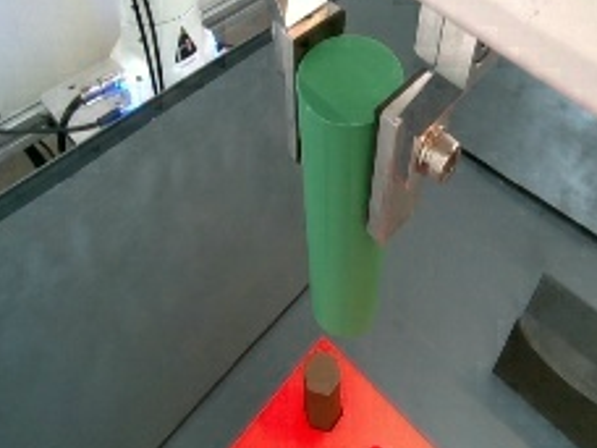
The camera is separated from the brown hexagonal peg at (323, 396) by 0.332 metres.
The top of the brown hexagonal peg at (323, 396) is 0.100 metres above the tabletop.
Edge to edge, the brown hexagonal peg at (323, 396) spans 0.030 metres.
